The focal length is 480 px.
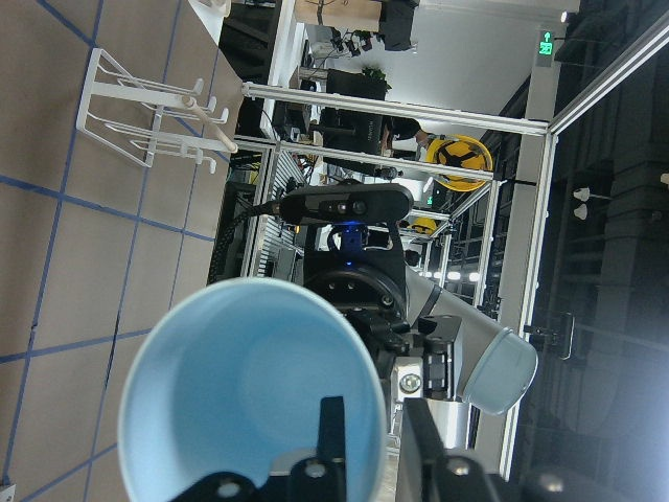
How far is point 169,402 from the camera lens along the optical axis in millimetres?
178

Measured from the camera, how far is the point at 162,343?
0.550 ft

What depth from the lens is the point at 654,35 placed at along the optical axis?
896 mm

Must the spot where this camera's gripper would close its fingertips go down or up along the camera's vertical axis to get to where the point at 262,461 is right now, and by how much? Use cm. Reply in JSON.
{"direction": "down", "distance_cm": 2.9}

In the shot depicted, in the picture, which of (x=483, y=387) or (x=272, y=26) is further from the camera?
(x=272, y=26)

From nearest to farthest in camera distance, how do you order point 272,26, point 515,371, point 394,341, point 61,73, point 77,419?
point 394,341 → point 515,371 → point 61,73 → point 77,419 → point 272,26

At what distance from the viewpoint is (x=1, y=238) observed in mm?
629

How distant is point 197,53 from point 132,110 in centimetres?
30.6

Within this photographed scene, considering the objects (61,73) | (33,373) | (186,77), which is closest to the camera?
(61,73)

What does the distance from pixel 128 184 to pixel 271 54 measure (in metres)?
1.383

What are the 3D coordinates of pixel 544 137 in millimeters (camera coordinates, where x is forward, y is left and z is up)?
(1416, -604, 337)

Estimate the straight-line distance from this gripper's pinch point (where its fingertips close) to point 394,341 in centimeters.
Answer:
7.0

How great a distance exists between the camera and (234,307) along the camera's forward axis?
184 millimetres

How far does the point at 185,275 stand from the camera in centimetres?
126.1

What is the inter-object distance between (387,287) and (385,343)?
0.073 metres

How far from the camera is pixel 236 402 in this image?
20.5 cm

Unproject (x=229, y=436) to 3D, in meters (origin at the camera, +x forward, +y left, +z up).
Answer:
(0.196, 0.044, -0.074)

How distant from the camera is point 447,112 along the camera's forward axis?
150.4 centimetres

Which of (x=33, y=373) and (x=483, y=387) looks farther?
(x=33, y=373)

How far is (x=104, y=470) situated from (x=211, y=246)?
63.5cm

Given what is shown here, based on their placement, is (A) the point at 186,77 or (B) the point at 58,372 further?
(A) the point at 186,77

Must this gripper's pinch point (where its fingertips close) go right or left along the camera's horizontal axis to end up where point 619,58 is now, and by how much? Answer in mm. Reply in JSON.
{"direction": "right", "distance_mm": 568}

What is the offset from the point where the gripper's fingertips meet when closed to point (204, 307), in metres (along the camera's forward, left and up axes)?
(0.014, 0.060, 0.038)

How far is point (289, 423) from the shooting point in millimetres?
211

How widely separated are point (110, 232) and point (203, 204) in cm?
43.1

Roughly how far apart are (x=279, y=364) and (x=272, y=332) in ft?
0.051

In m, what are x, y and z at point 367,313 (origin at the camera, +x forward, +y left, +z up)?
(0.264, -0.016, -0.033)
